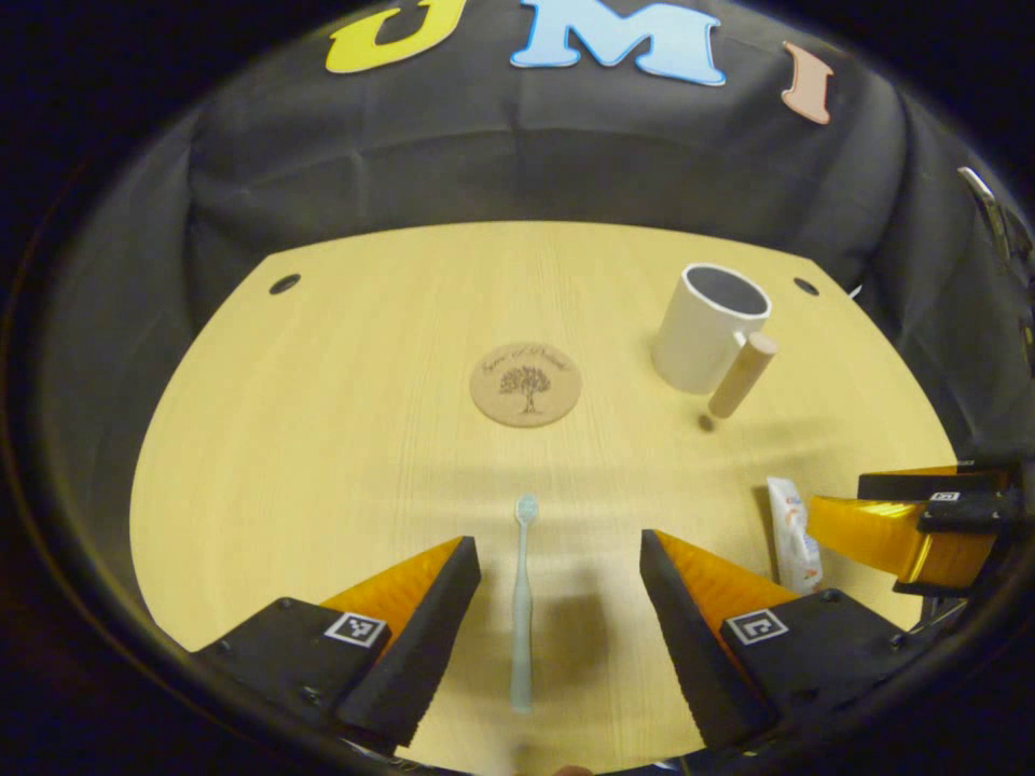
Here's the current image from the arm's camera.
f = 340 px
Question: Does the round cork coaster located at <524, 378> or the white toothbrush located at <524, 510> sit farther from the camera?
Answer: The round cork coaster

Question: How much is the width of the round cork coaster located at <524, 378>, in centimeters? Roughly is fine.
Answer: 9 cm

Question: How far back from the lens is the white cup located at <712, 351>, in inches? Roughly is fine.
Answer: 10 in

